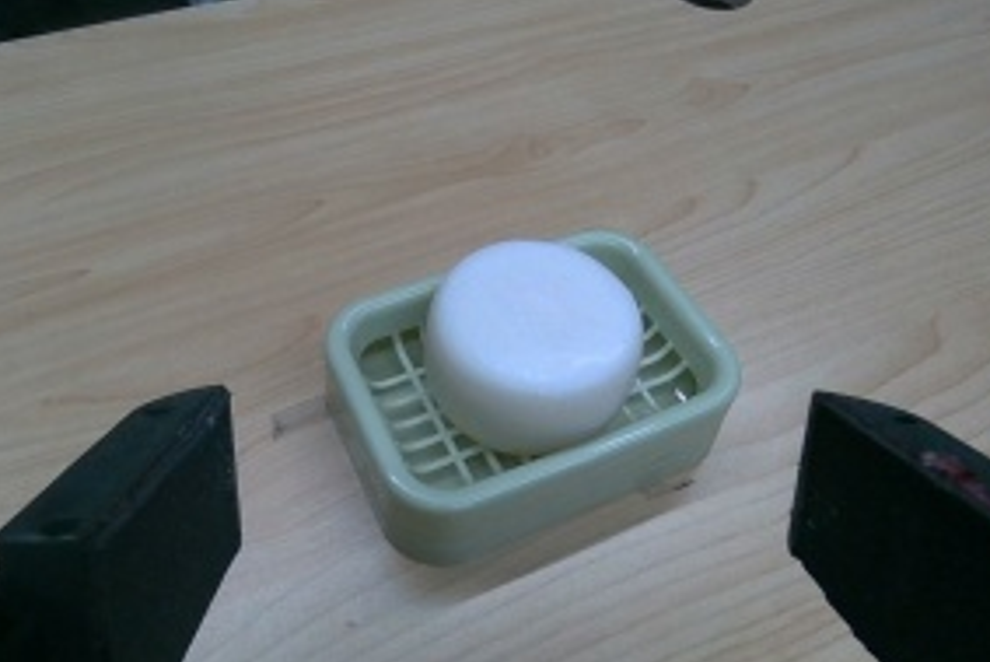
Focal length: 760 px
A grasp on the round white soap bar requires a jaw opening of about 6.4 centimetres.
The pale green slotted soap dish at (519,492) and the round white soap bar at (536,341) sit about 4.4 centimetres from each other.
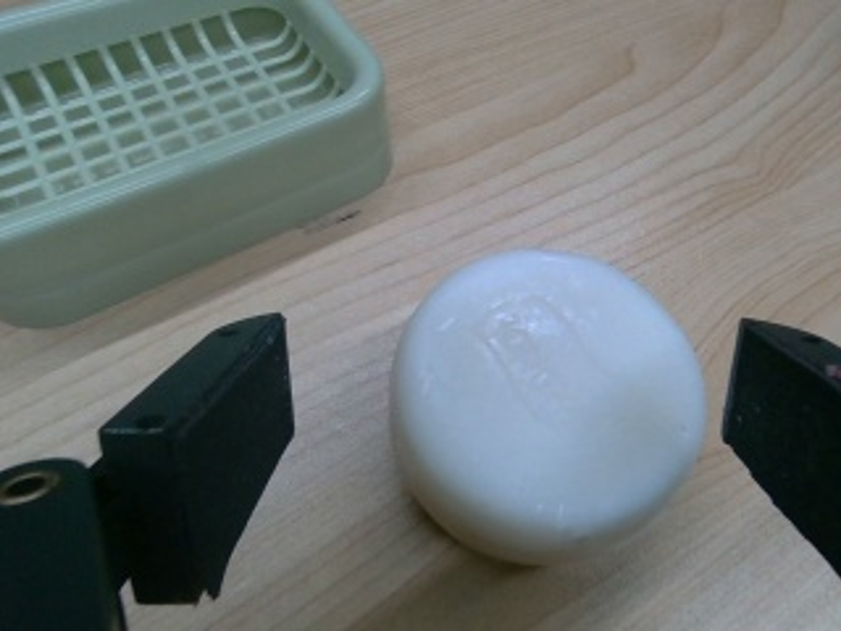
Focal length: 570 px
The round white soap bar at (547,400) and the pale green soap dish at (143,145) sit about 13.5 centimetres from each other.
